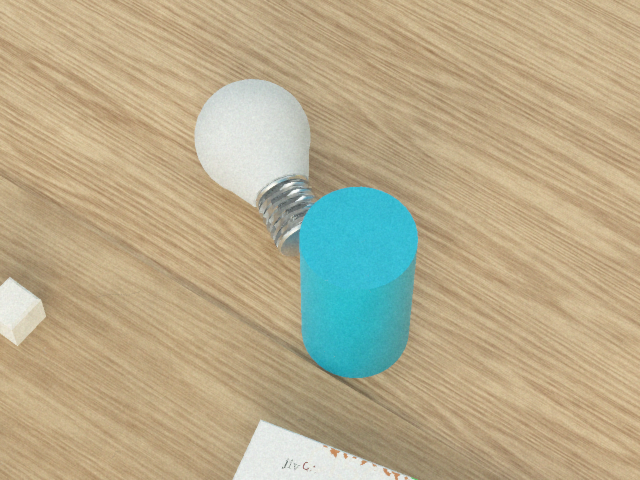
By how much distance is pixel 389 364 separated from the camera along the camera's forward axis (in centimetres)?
72.2

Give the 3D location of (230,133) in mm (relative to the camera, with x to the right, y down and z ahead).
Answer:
(-38, -45, 728)

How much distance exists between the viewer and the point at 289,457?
0.677 metres

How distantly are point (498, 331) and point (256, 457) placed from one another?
12.5 cm

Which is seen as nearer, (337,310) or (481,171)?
(337,310)

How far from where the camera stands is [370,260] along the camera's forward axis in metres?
0.659

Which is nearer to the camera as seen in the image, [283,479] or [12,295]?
[283,479]

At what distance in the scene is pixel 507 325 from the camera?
2.409 feet

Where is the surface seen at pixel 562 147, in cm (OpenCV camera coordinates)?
(11.0, -4.2, 77.9)

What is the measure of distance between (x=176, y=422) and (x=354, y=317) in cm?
9.3

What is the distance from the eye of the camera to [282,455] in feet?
2.223

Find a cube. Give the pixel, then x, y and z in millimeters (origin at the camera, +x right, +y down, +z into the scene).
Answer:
[18, 311], at (-126, 30, 715)

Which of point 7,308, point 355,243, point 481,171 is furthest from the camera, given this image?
point 481,171

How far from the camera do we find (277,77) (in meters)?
0.798

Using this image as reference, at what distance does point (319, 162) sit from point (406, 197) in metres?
0.043

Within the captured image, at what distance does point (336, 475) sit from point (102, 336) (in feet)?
0.409

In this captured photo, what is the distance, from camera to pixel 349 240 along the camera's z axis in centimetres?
66.3

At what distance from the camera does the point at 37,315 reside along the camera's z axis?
2.377ft
